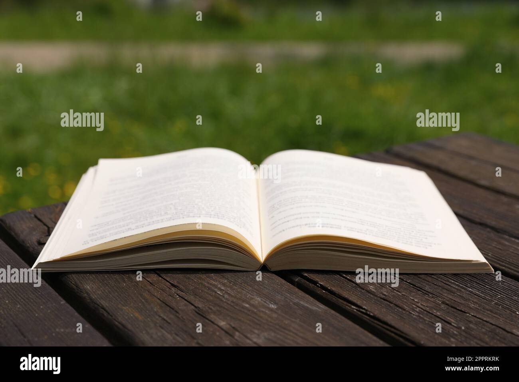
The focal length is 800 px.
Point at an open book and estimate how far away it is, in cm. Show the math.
Pixel: (257, 216)
Opposite edges: (61, 216), (456, 219)
Span in the image = √((456 - 61)² + (219 - 216)²) = 395 px
Actual span ≈ 26.5 cm
Depth = focal length · actual span / span in the image = 800 · 26.5 / 395 = 53.7 cm
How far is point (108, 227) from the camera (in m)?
0.526
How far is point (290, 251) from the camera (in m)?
0.513
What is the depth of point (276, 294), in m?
0.491
